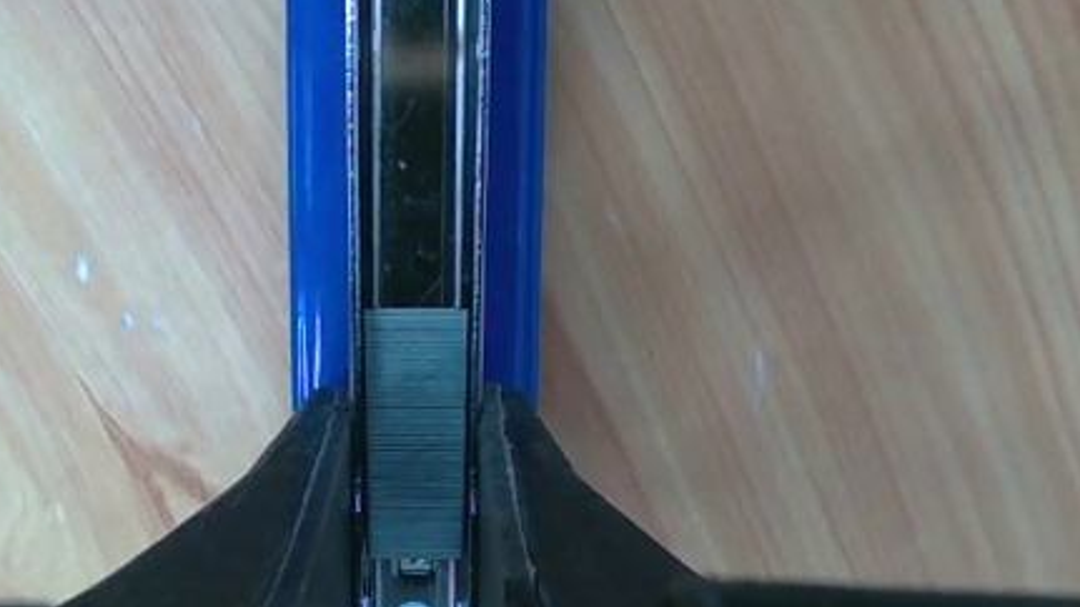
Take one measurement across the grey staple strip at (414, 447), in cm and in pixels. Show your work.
Physical span ≈ 3.3 cm
Endpoints: (414, 309), (414, 558)
Span in pixels = 558 - 309 = 249 px
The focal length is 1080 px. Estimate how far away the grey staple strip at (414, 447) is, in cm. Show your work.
Depth = focal length × physical span / span in pixels = 1080 × 3.3 / 249 = 14.3 cm
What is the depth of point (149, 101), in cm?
15.4
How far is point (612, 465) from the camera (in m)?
0.171
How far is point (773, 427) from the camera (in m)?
0.166
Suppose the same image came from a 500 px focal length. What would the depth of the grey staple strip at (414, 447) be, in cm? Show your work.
Depth = focal length × physical span / span in pixels = 500 × 3.3 / 249 = 6.6 cm
